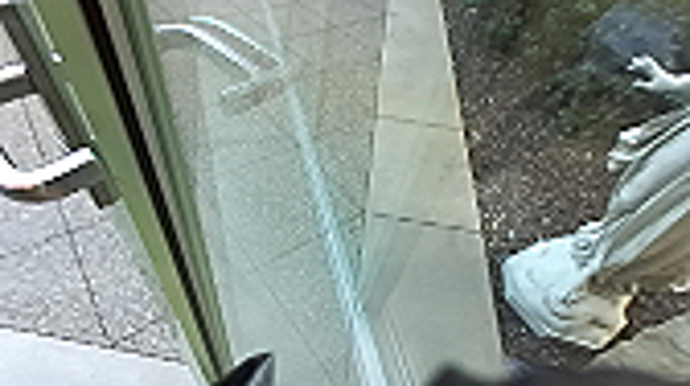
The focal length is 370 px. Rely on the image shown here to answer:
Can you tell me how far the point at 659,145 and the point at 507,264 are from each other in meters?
0.631

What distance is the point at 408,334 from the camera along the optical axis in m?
1.241

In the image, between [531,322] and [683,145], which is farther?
[531,322]

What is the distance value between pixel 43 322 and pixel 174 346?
417 millimetres

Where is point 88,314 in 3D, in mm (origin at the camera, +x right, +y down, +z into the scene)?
(-821, 391, 1187)

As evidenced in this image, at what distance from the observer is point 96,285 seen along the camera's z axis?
49.23 inches

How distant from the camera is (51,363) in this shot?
1051mm

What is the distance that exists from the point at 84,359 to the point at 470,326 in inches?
47.67

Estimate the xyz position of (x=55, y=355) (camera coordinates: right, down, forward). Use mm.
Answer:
(-832, 470, 1065)

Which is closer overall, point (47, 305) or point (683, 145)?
point (683, 145)

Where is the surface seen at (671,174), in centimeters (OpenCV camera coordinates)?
(77.8, -4.4, 87.6)

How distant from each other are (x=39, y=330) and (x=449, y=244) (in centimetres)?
140.5

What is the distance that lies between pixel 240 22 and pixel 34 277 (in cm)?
137.8

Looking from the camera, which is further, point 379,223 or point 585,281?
point 379,223

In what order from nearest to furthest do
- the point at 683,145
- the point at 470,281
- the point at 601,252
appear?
the point at 683,145
the point at 601,252
the point at 470,281

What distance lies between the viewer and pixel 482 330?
1282 millimetres

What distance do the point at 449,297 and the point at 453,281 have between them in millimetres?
69

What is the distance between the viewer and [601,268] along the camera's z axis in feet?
3.712

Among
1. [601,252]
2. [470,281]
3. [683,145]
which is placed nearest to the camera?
[683,145]

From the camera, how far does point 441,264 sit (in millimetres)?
1414

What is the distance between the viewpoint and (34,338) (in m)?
1.089

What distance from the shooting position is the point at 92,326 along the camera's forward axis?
3.819ft

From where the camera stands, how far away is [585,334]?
1.204 meters
